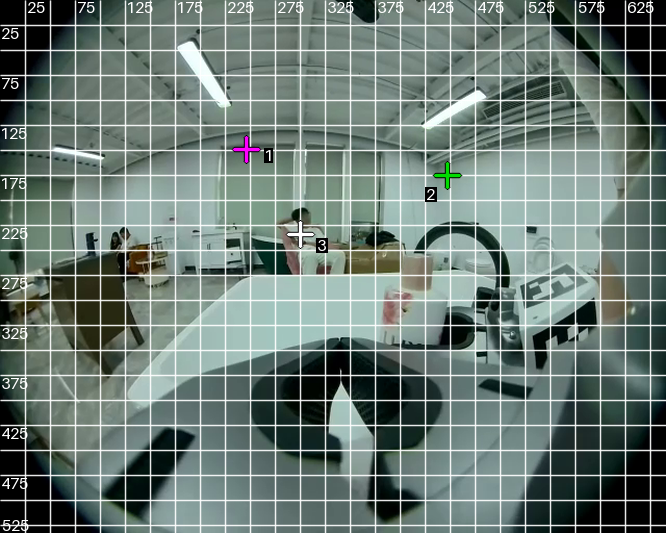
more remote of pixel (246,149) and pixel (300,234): pixel (246,149)
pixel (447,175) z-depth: 297 cm
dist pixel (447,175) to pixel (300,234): 371 cm
